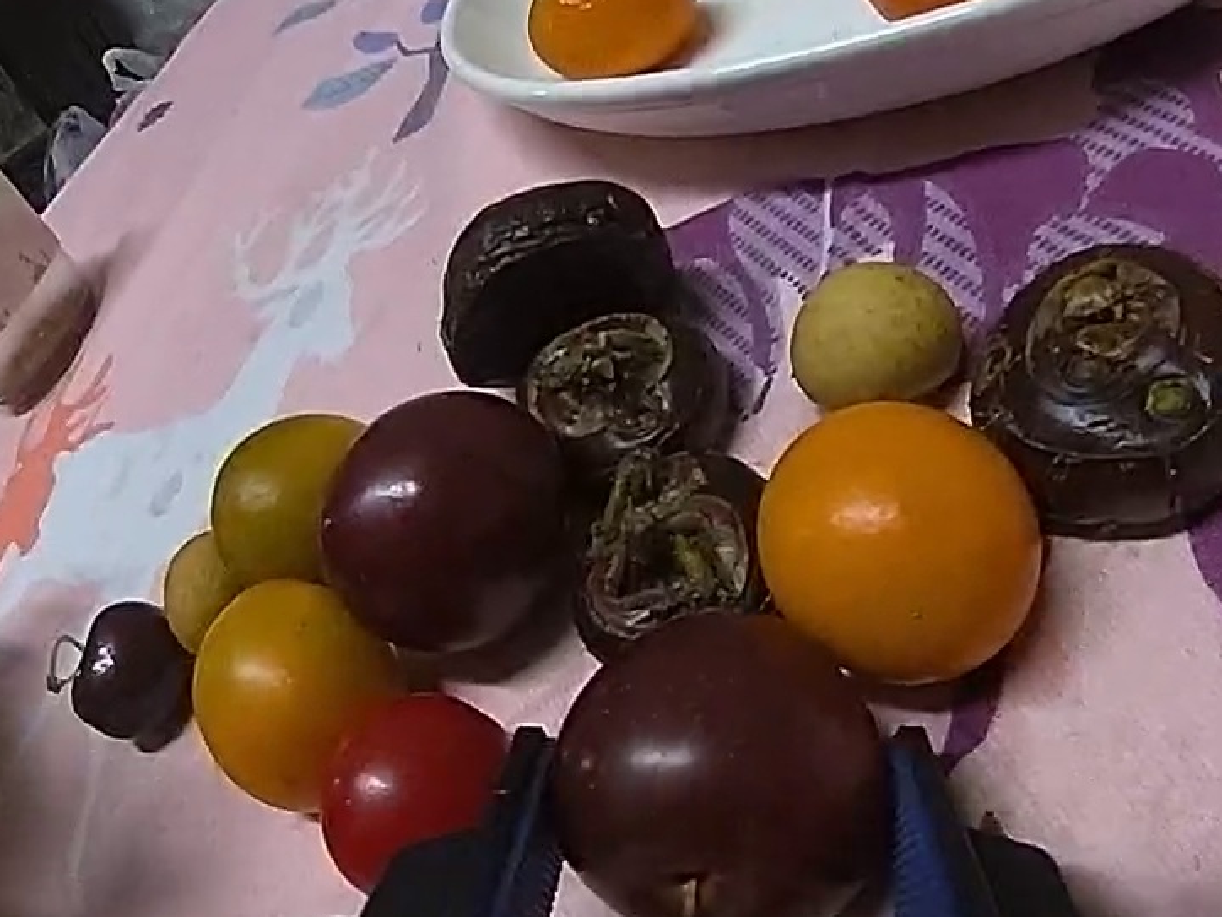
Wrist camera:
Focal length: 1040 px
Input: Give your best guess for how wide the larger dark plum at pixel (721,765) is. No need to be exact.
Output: Around 4 cm, I'd say.
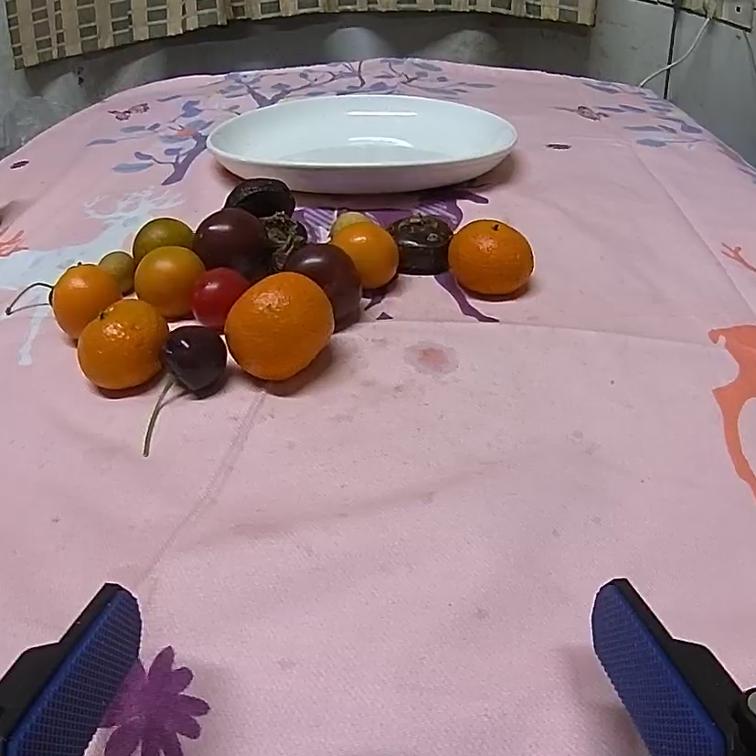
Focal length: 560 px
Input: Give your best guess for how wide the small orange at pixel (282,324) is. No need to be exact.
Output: Around 4 cm, I'd say.
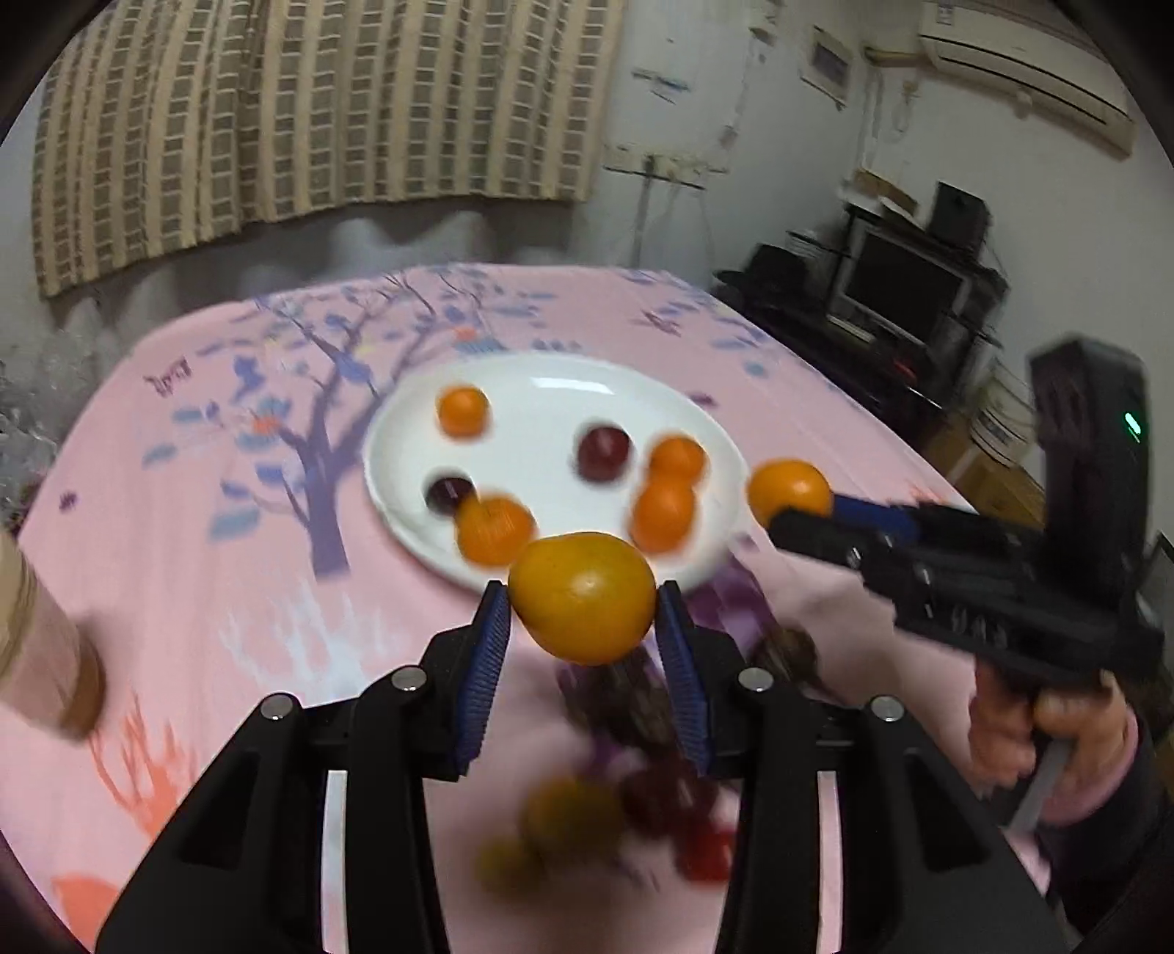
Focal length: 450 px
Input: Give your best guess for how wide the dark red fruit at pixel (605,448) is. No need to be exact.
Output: Around 3 cm, I'd say.
